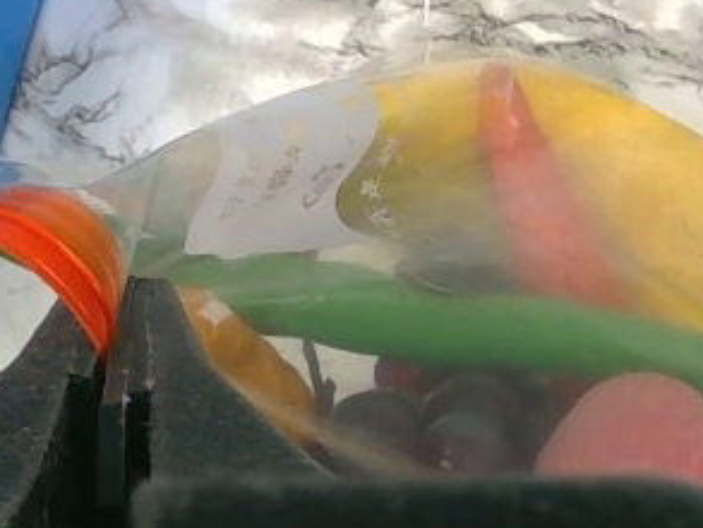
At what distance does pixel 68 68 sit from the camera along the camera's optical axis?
458 mm

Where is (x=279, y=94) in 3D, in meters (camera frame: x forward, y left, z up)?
(0.413, 0.030, 0.068)

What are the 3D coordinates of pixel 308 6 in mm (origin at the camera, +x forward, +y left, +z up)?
(413, 18, 103)

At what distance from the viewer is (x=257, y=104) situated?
40.4cm

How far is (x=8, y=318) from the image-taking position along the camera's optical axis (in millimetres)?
456

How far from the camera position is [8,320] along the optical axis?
1.496 ft

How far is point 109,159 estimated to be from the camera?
44.3 centimetres

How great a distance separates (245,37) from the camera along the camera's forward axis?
1.387ft

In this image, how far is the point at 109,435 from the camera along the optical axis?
3.64 inches

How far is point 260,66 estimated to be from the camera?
16.47 inches

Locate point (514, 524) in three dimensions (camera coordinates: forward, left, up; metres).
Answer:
(0.035, -0.005, -0.008)

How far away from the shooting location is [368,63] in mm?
400
